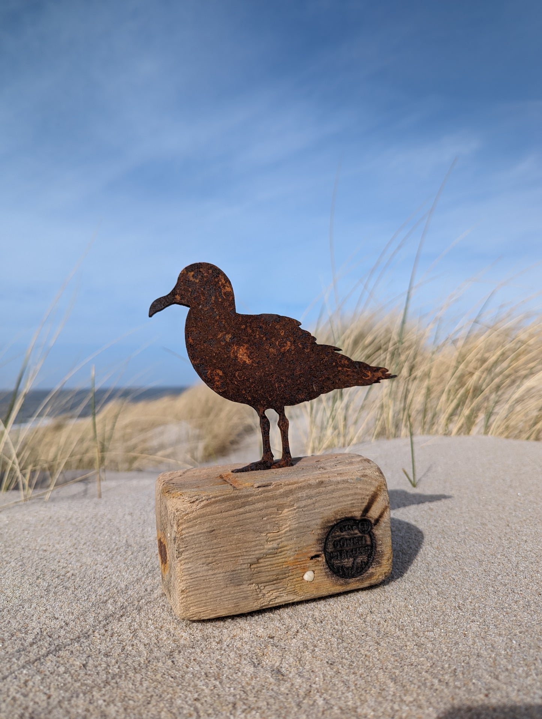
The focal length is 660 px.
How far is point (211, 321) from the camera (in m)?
0.389
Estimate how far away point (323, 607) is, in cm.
36.9
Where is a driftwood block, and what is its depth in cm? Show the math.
Position in the image: (271, 534)
Opposite edges: (158, 551), (387, 514)
Span in the image = √((387 - 158)² + (551 - 514)²) = 232 px
True span ≈ 12.8 cm
Distance = focal length · true span / span in the image = 660 · 12.8 / 232 = 36.4 cm
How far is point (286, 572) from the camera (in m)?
0.366
